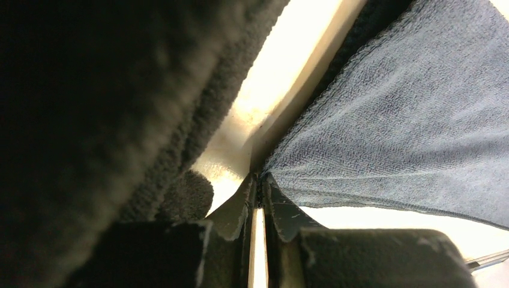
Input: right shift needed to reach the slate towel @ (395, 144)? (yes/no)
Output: Yes.
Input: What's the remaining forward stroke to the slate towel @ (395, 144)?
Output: 28 millimeters.
